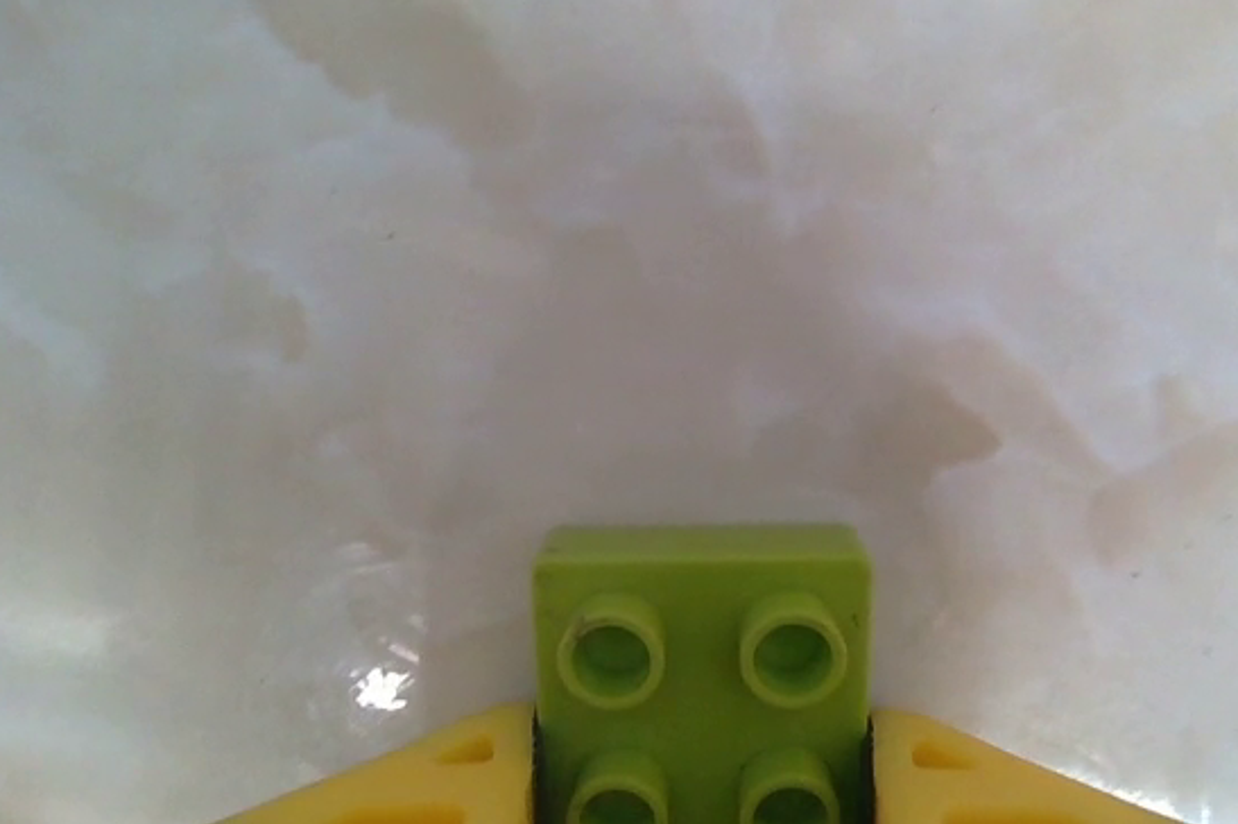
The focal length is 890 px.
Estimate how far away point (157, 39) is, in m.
0.081
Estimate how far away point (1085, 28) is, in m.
0.082
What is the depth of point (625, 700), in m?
0.078
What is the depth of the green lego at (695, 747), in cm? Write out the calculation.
Real size ≈ 2.9 cm
Endpoints: (544, 747), (858, 747)
Size in pixels = 858 − 544 = 314 px
Distance from the camera = focal length × real size ÷ size in pixels = 890 × 2.9 ÷ 314 = 8.2 cm
